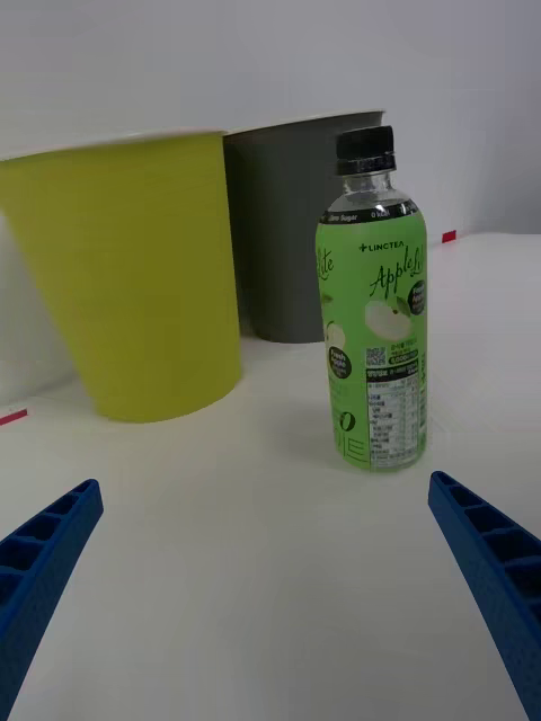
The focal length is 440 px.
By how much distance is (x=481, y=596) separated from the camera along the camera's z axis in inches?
4.22

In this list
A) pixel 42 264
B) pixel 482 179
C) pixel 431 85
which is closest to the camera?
pixel 42 264

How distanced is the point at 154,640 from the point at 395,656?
4.34 inches

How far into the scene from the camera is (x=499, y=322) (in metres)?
0.488

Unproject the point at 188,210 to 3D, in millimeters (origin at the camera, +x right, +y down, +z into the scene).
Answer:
(-62, -118, 341)

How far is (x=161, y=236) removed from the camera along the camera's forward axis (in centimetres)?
33.3

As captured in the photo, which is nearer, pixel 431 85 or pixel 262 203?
pixel 262 203

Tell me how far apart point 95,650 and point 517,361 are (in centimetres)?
39.3

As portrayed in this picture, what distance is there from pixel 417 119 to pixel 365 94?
0.413ft

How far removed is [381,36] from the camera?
64.6 centimetres

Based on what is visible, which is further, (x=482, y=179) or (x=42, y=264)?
(x=482, y=179)

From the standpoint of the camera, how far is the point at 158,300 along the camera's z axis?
35.3cm

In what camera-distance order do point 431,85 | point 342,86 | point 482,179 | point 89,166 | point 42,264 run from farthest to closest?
point 482,179, point 431,85, point 342,86, point 42,264, point 89,166

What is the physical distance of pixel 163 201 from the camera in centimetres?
32.4

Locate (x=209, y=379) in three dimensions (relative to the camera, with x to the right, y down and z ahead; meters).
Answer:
(-0.055, 0.015, 0.408)

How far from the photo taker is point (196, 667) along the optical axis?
0.634 feet

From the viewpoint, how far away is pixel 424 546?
0.231 metres

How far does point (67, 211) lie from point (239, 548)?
25.2 cm

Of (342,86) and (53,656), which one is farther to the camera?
(342,86)

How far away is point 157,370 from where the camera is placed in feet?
1.243

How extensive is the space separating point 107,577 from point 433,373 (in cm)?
31.1

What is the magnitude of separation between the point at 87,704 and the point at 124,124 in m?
0.509

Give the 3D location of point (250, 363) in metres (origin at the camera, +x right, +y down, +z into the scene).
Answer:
(-0.020, 0.001, 0.489)
